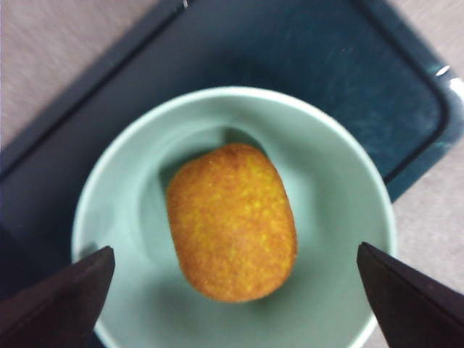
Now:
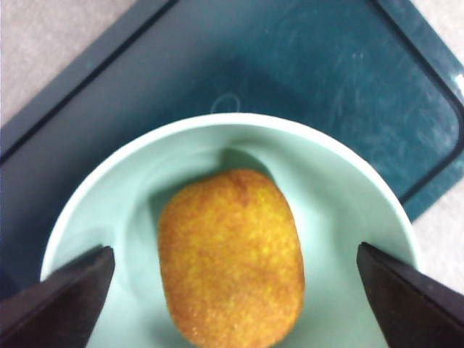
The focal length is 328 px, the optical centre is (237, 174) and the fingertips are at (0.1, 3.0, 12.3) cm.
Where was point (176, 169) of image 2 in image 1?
[181, 146]
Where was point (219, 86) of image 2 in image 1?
[224, 80]
